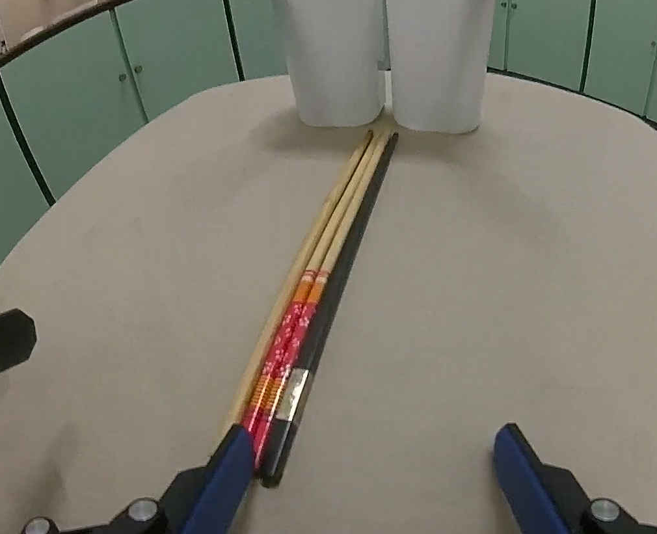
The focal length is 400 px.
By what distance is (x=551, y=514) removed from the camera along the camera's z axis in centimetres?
6.2

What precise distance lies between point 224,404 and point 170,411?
23 millimetres

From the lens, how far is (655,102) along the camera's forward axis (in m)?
1.354

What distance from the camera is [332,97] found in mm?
283

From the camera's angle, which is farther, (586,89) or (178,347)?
(586,89)

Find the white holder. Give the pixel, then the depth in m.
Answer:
[436, 51], 0.230 m

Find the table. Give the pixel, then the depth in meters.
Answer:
(569,270), 0.161 meters

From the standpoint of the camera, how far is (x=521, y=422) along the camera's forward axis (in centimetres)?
11.4

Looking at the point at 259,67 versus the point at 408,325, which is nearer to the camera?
the point at 408,325

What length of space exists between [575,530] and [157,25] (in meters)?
1.601

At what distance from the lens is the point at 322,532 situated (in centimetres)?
9.9

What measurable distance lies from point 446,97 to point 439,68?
2.3 centimetres

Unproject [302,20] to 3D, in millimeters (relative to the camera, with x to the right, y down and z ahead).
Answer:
(-23, -171, 237)

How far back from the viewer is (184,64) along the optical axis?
1309mm

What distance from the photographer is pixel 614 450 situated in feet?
0.321

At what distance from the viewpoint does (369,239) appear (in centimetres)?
19.3

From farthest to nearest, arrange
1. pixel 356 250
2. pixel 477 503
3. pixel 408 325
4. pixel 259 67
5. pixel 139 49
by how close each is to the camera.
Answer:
pixel 259 67 > pixel 139 49 > pixel 356 250 > pixel 408 325 > pixel 477 503

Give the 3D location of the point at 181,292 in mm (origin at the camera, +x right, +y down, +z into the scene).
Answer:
(-73, 10, 187)

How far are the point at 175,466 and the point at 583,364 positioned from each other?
15.6cm
